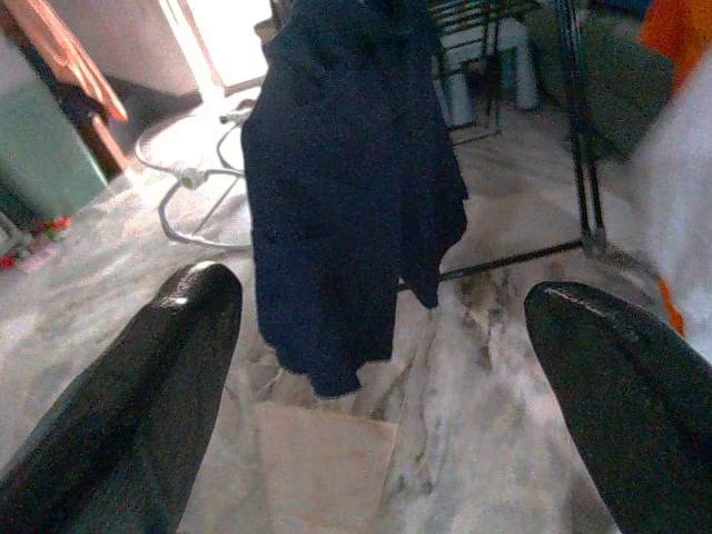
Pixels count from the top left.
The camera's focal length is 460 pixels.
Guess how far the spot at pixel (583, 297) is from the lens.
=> 3.1in.
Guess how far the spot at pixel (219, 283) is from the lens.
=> 3.5in.
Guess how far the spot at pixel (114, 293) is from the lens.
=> 54.0in.
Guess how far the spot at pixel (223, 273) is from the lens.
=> 3.7in.
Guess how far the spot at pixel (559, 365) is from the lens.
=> 3.5in.
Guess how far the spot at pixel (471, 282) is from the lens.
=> 41.1in.
